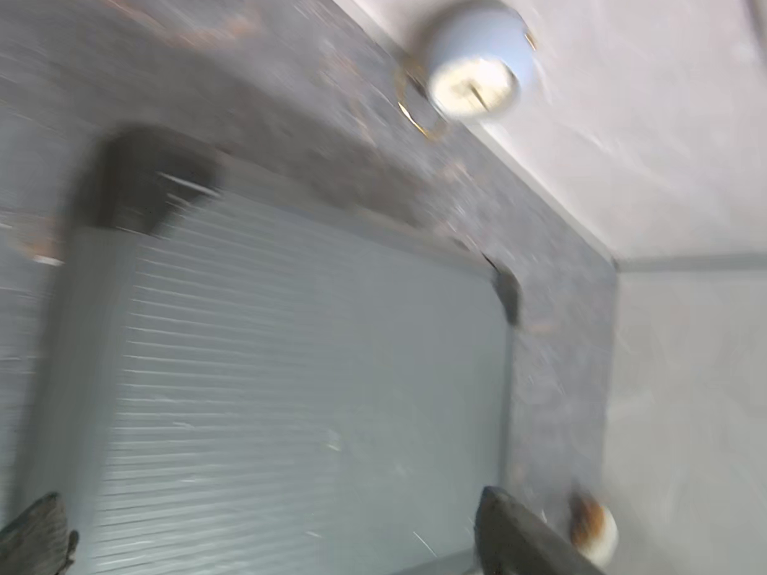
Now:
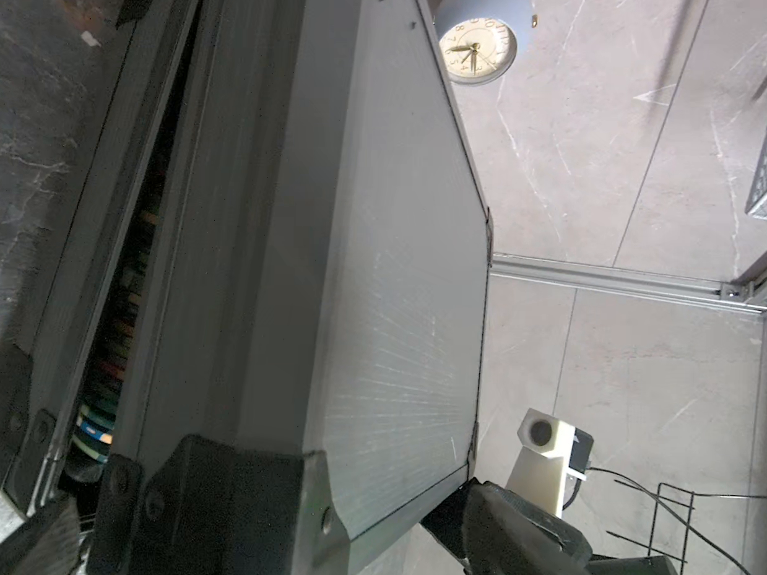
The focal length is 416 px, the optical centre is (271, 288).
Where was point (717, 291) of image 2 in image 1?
out of view
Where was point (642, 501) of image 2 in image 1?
out of view
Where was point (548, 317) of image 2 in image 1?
[745, 324]
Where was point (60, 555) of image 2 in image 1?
on the gripper
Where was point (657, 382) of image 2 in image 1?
out of view
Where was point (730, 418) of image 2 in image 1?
out of view
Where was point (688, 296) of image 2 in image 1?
out of view
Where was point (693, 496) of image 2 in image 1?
out of view
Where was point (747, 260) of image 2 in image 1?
out of view
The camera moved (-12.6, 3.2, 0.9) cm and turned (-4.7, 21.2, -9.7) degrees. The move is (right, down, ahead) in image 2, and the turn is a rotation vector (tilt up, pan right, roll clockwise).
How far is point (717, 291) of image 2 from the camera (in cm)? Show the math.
Match in image 1: out of view, so can't triangulate
Depth by eye: about 67.0 cm
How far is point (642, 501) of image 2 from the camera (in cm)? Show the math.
Match in image 1: out of view, so can't triangulate
Depth by eye: about 66.2 cm
